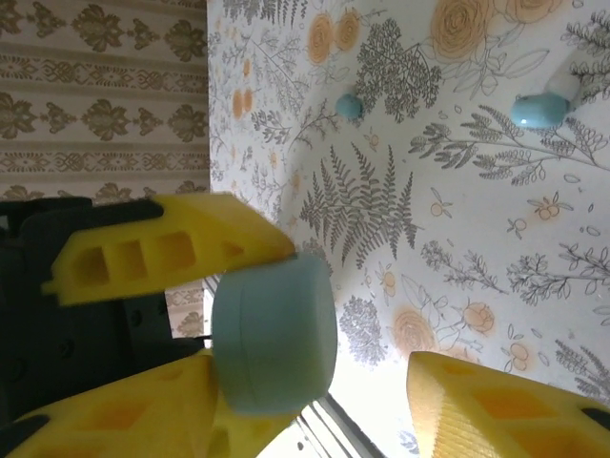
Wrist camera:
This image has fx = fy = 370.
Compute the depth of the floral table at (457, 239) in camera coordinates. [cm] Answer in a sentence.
From where the picture was taken, the floral table at (457, 239) is about 21.3 centimeters away.
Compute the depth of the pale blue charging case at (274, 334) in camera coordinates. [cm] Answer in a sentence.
From where the picture was taken, the pale blue charging case at (274, 334) is about 8.6 centimeters away.
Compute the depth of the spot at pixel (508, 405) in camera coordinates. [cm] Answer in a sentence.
From where the picture was taken, the spot at pixel (508, 405) is about 7.2 centimeters away.
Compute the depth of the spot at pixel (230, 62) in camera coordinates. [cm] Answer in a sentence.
From where the picture was taken, the spot at pixel (230, 62) is about 51.8 centimeters away.
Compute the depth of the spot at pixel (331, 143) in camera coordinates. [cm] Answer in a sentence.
From where the picture was taken, the spot at pixel (331, 143) is about 31.6 centimeters away.
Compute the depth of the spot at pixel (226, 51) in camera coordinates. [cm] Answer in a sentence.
From where the picture was taken, the spot at pixel (226, 51) is about 52.6 centimeters away.
